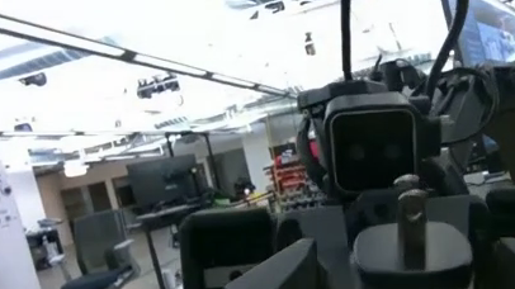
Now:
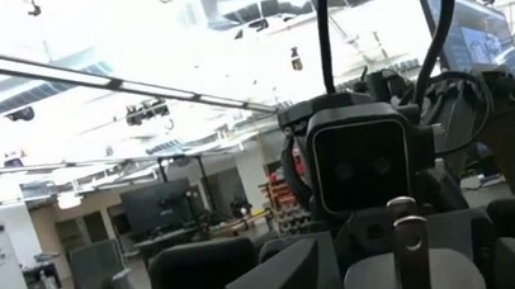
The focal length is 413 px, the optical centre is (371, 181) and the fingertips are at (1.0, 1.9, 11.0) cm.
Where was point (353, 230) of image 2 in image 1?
[361, 207]
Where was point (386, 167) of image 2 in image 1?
[395, 153]
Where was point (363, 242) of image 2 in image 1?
[370, 218]
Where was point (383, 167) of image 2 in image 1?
[392, 153]
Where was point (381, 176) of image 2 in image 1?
[389, 161]
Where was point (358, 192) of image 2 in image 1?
[368, 173]
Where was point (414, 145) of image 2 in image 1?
[422, 133]
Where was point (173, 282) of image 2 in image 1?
[199, 240]
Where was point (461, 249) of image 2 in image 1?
[455, 224]
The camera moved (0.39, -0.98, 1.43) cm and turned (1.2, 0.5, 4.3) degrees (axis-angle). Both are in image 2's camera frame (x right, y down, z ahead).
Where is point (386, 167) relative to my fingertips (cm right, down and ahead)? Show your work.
Same point in image 1: (395, 153)
Lens distortion: small
Without the rotation = (395, 153) rotated by (-1.2, -0.5, -4.3) degrees = (390, 160)
Disparity in y = 160 - 167 = -7 px, too small to triangulate
Depth ~ 18.7 cm
Right of the camera = (x - centre x) * depth / focal length = (386 - 371) * 18.7 / 413 = 0.7 cm
Down from the camera = (y - centre y) * depth / focal length = (167 - 181) * 18.7 / 413 = -0.6 cm
From the fingertips = (right, down, depth) - fingertips = (0.7, -0.6, 18.7) - (1.0, 1.9, 11.0) = (-0.3, -2.5, 7.7) cm
Would the fingertips close on that exact spot? no
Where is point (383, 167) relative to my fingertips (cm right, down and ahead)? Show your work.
Same point in image 1: (392, 153)
Lens distortion: small
Without the rotation = (392, 153) rotated by (-1.2, -0.5, -4.3) degrees = (387, 160)
Disparity in y = 160 - 167 = -7 px, too small to triangulate
Depth ~ 18.7 cm
Right of the camera = (x - centre x) * depth / focal length = (383 - 371) * 18.7 / 413 = 0.5 cm
Down from the camera = (y - centre y) * depth / focal length = (167 - 181) * 18.7 / 413 = -0.6 cm
From the fingertips = (right, down, depth) - fingertips = (0.5, -0.6, 18.7) - (1.0, 1.9, 11.0) = (-0.5, -2.5, 7.7) cm
Would the fingertips close on that exact spot? no
